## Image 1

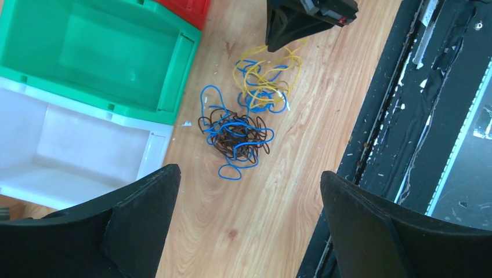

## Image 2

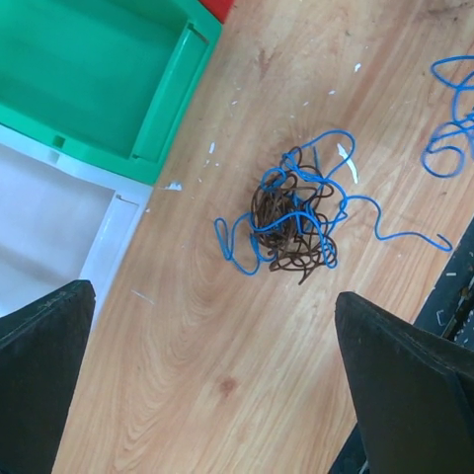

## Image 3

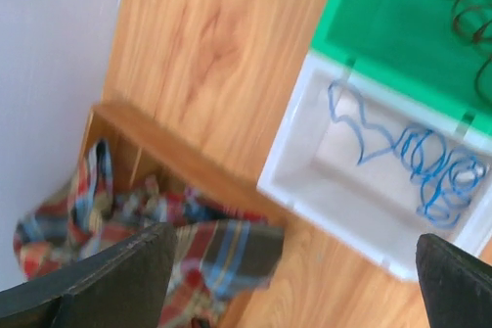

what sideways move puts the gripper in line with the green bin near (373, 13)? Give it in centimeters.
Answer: 6.0 to the right
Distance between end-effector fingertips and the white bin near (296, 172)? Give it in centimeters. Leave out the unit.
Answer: 24.4
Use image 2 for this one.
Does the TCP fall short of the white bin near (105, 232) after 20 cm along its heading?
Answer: No.
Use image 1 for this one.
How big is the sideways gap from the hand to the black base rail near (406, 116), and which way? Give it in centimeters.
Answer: 22.6 to the right
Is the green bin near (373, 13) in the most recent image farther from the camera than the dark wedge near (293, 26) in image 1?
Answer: Yes.
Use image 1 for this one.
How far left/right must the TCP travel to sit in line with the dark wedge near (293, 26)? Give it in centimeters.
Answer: 4.0 to the right
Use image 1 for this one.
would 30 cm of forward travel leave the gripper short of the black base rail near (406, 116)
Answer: No.
